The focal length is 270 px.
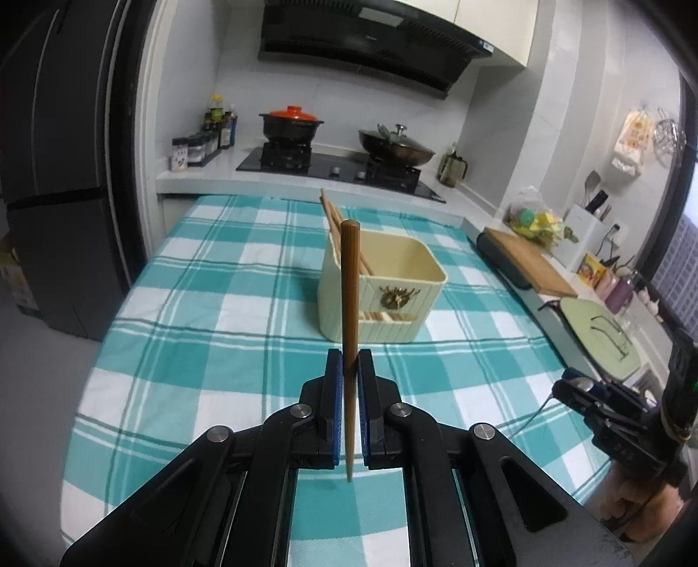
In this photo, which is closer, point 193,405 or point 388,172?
point 193,405

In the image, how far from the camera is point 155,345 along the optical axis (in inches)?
11.80

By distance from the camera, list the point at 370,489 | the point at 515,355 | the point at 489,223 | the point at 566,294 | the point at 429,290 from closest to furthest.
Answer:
the point at 370,489 → the point at 429,290 → the point at 515,355 → the point at 566,294 → the point at 489,223

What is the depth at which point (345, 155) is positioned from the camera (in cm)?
119.7

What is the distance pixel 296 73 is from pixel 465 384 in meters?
1.31

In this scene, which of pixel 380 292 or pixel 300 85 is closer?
pixel 380 292

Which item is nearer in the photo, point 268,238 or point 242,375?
point 242,375

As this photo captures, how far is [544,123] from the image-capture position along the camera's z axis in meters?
0.71

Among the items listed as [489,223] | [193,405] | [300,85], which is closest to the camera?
[193,405]

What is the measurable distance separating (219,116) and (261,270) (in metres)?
0.88

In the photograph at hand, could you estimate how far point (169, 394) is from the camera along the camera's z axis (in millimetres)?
257

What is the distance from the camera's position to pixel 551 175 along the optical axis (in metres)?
0.83

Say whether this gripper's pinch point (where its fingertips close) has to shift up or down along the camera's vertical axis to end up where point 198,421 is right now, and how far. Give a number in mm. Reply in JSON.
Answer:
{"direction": "down", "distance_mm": 115}

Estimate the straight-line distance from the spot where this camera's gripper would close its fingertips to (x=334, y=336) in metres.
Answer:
0.26

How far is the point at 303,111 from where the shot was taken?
104.5 cm

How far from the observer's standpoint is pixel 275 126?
809 mm

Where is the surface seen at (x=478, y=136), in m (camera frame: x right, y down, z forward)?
(0.643, -0.745, 1.049)

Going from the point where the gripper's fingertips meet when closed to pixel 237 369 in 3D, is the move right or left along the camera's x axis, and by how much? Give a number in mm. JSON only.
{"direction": "left", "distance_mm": 139}

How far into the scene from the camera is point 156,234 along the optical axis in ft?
2.28

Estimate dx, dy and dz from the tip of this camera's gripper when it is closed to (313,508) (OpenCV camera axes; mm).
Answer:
(-34, 185, 71)

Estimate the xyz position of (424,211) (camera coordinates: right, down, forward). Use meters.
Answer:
(0.254, -0.253, 0.836)

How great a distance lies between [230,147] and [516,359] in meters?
1.28

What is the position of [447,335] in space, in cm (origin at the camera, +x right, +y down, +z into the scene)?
(18.0, 8.3, 45.2)

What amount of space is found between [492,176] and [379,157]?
51.7 centimetres

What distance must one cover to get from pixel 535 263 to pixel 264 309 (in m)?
0.74

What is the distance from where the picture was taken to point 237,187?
69.2 centimetres

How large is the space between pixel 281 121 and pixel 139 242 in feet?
2.05
